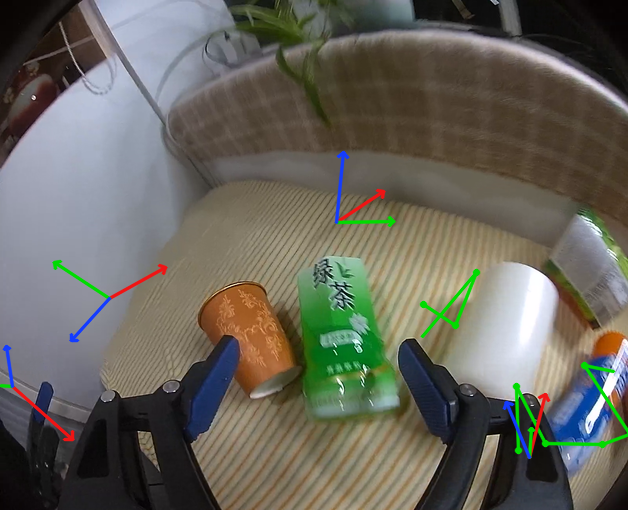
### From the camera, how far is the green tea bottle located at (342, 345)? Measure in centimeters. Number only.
15

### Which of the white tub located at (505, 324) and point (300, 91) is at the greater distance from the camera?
point (300, 91)

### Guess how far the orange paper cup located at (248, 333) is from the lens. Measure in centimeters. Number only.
18

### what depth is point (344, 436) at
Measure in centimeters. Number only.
16

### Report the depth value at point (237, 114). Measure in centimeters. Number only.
28

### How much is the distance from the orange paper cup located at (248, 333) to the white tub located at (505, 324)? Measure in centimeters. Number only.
18

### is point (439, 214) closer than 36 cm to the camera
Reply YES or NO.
YES.

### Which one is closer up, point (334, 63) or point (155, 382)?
point (334, 63)

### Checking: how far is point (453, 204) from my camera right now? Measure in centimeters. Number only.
25

